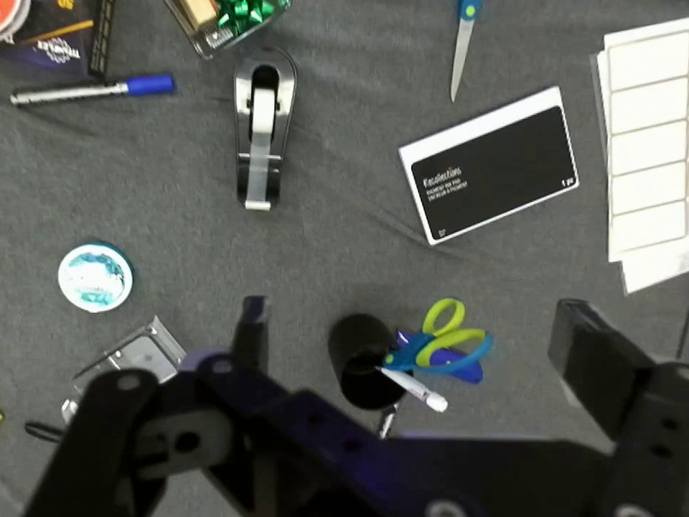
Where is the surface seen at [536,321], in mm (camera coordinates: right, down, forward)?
(253, 83, 710)

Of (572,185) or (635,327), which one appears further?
(635,327)

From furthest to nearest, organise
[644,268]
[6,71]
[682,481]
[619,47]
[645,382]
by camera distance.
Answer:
[644,268]
[619,47]
[6,71]
[645,382]
[682,481]

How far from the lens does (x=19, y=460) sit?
2.105ft

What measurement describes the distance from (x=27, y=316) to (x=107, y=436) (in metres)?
0.60

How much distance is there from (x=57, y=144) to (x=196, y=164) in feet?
0.48

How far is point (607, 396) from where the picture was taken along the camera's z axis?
135 millimetres

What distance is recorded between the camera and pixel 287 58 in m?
0.54

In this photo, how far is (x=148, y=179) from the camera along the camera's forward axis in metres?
0.57

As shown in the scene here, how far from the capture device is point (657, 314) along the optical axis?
740 millimetres

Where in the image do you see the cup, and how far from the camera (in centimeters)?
(354, 342), 59.4 centimeters

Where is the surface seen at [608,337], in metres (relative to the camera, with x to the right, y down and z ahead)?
(0.067, 0.020, 0.137)

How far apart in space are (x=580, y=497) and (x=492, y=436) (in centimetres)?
72.2

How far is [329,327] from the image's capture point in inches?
26.15

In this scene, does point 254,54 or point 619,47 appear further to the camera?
point 619,47

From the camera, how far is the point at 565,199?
66.5 cm

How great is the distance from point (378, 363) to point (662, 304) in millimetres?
421

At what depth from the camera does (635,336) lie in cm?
74.5
